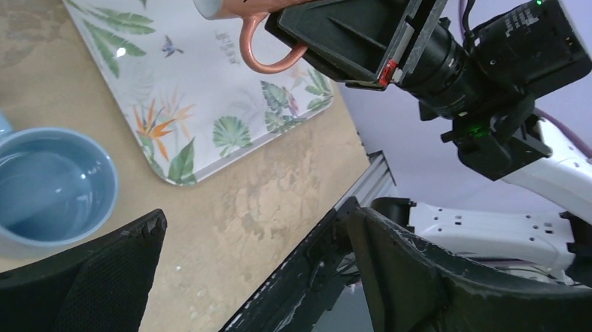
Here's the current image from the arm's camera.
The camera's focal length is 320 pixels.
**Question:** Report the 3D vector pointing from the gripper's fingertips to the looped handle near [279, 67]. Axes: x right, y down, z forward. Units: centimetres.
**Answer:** (0.7, -9.0, 7.7)

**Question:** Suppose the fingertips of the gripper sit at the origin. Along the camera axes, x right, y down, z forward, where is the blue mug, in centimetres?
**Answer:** (-21.6, 0.7, 14.6)

